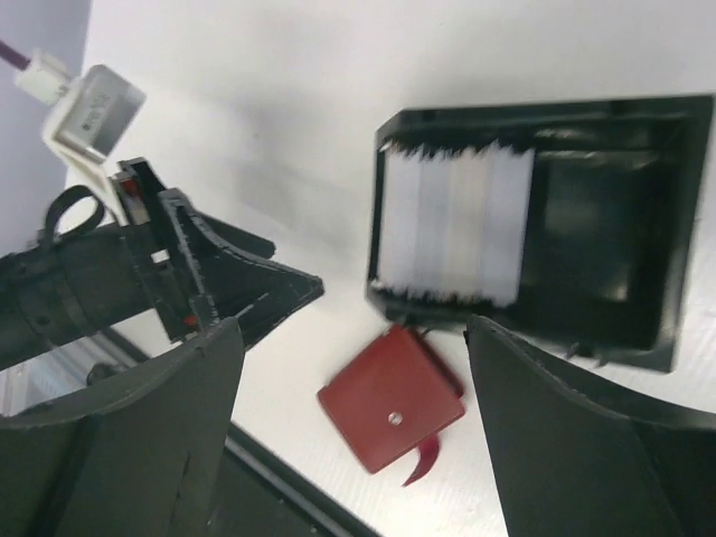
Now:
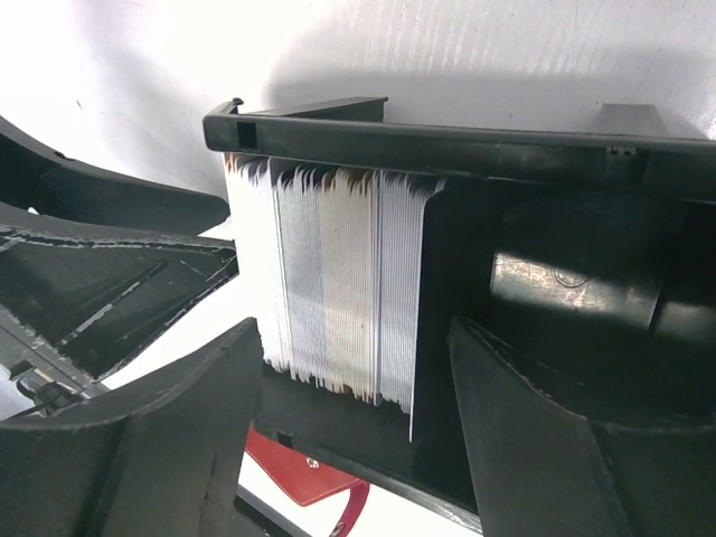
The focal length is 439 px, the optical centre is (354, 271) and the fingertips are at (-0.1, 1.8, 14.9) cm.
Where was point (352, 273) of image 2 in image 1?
[469, 210]
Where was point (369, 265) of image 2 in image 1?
[481, 203]
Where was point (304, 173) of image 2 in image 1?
[445, 150]
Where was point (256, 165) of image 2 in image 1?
[411, 149]
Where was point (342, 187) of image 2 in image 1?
[468, 155]
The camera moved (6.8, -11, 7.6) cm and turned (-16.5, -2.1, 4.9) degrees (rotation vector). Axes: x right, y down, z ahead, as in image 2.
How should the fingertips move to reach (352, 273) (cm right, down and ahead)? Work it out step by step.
Match in image 1: (469, 210)
Lens distortion: small
Without the rotation = (469, 210) rotated by (16.5, 2.1, -4.9) degrees = (486, 59)
Shift in y = 59 - 273 = -214 px
Pixels from centre = 59 - 271 = -212 px
Depth = (focal length * move down - pixels from centre * move ahead) / shift = (439 * (-11) - (-212) * 7.6) / (-214) = (-4829 - (-1611.2)) / (-214) = -3217.8 / (-214) = 15.0 cm
Right of the camera = (x - centre x) * depth / focal length = (352 - 354) * 15.0 / 439 = -0.1 cm
Down from the camera = (y - centre y) * depth / focal length = (273 - 271) * 15.0 / 439 = 0.1 cm
Offset = (right, down, depth) - fingertips = (-0.1, 0.1, 15.0) - (-0.1, 1.8, 14.9) = (0.0, -1.7, 0.1) cm
If I closed now, would that point be between the fingertips? maybe
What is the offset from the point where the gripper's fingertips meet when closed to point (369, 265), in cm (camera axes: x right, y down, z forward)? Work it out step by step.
Match in image 1: (481, 203)
Lens distortion: small
Without the rotation = (481, 203) rotated by (16.5, 2.1, -4.9) degrees = (499, 49)
Shift in y = 49 - 265 = -216 px
Pixels from centre = 49 - 271 = -222 px
Depth = (focal length * move down - pixels from centre * move ahead) / shift = (439 * (-11) - (-222) * 7.6) / (-216) = (-4829 - (-1687.2)) / (-216) = -3141.8 / (-216) = 14.5 cm
Right of the camera = (x - centre x) * depth / focal length = (369 - 354) * 14.5 / 439 = 0.5 cm
Down from the camera = (y - centre y) * depth / focal length = (265 - 271) * 14.5 / 439 = -0.2 cm
Offset = (right, down, depth) - fingertips = (0.5, -0.2, 14.5) - (-0.1, 1.8, 14.9) = (0.6, -2.0, -0.4) cm
If I closed now, would that point be between the fingertips? maybe
